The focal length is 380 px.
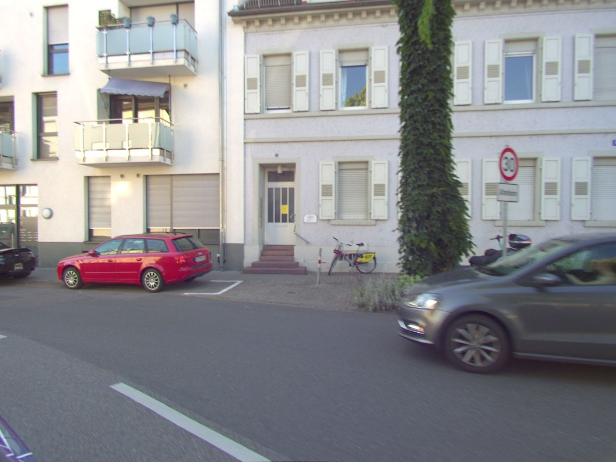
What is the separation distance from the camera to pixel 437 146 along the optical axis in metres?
7.28

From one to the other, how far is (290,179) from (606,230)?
32.3 ft

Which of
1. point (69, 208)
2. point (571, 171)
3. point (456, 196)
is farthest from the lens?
point (69, 208)

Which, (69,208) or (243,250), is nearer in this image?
(243,250)

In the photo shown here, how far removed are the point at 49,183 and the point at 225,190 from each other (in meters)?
6.95

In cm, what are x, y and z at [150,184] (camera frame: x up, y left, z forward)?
(161, 567, 1368)

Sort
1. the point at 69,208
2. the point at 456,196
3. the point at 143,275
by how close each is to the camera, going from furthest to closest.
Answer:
the point at 69,208, the point at 143,275, the point at 456,196

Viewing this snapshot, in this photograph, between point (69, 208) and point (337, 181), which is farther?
point (69, 208)

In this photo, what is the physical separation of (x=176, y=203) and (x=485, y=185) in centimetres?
1028

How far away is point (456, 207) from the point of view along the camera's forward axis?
7.37 m

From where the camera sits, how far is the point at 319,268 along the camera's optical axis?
10304mm

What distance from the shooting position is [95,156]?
13.8 metres

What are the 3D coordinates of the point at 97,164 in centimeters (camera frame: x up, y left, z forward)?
(218, 707, 1273)

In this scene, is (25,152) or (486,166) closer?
(486,166)

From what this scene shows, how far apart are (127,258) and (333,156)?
272 inches

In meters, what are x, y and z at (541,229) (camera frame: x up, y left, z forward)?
(0.04, -7.10, 11.87)

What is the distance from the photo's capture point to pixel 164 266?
376 inches

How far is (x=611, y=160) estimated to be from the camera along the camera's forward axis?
1172 cm

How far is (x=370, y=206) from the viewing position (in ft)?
41.1

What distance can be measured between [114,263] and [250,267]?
4321 mm

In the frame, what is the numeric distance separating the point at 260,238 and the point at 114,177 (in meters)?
5.73

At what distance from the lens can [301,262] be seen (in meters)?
12.8

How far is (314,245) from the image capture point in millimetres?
12753
